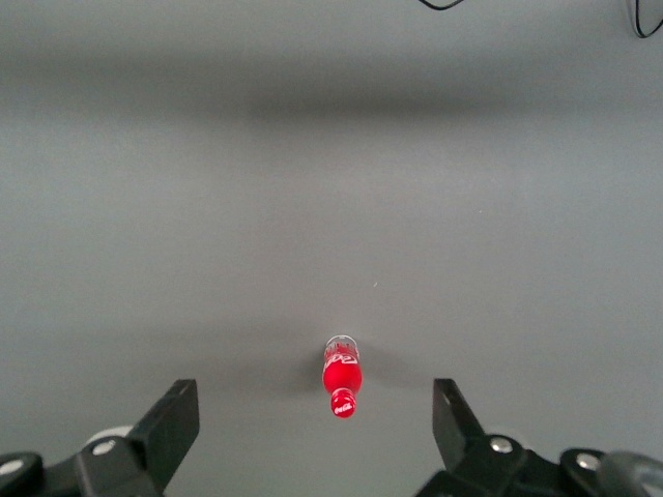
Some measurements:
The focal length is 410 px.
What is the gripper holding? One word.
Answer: Nothing
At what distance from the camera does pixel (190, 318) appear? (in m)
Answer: 0.636m
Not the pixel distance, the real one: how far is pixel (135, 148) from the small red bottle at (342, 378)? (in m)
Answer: 0.447m
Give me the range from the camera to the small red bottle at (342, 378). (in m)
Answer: 0.549m
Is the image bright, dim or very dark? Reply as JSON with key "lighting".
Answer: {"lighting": "dim"}
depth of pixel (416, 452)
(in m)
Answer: 0.667m
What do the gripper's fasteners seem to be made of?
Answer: Shiny silver metal
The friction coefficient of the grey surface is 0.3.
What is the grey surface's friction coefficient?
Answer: The grey surface's friction coefficient is 0.3.
